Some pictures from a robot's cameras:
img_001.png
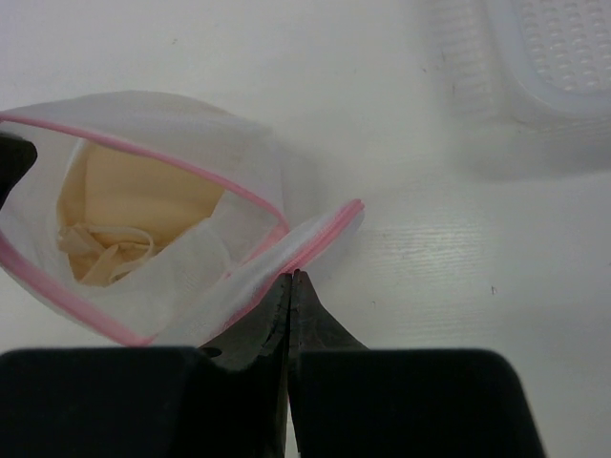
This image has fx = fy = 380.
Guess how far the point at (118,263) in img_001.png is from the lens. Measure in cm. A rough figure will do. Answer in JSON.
{"value_cm": 27}
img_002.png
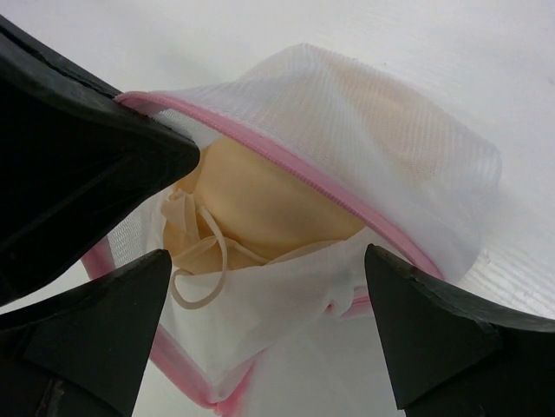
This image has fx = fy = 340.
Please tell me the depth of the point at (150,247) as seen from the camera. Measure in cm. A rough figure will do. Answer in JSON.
{"value_cm": 21}
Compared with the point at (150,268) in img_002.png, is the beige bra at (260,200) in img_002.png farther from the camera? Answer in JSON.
{"value": true}
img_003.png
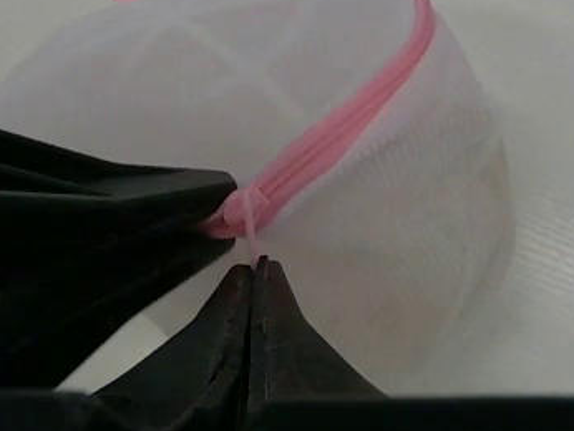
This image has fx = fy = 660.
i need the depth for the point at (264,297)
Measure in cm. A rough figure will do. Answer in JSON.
{"value_cm": 12}
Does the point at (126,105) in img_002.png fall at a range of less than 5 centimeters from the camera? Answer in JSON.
{"value": false}
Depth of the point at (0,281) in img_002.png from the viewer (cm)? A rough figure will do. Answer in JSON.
{"value_cm": 9}
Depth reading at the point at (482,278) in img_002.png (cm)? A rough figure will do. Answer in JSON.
{"value_cm": 19}
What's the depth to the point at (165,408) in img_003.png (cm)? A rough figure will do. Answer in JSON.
{"value_cm": 7}
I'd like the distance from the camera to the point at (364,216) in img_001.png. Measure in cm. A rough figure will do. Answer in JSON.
{"value_cm": 31}
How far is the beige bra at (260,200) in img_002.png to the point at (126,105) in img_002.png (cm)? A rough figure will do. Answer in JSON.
{"value_cm": 10}
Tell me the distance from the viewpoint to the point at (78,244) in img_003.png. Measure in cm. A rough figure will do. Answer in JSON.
{"value_cm": 12}
